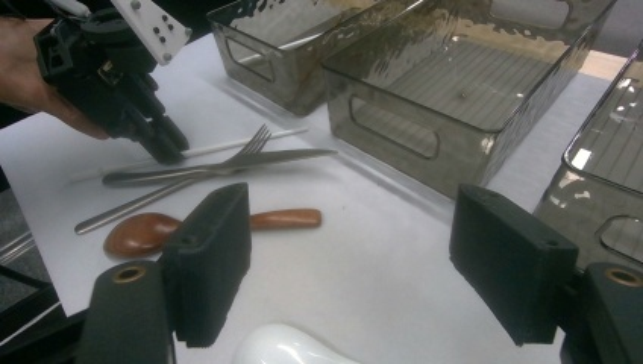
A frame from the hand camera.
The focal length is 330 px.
the spot at (317, 15) distance from lens (centimeters): 49.5
the spot at (152, 112) depth from viewpoint (centimeters): 30.9
the spot at (266, 144) distance from lens (centimeters): 33.6
distance from the spot at (439, 94) to the spot at (366, 249) (centimeters): 20.4
farther from camera (the spot at (439, 94) vs the spot at (147, 223)): spot at (439, 94)
real distance the spot at (266, 144) to the spot at (152, 112) (centimeters): 11.0
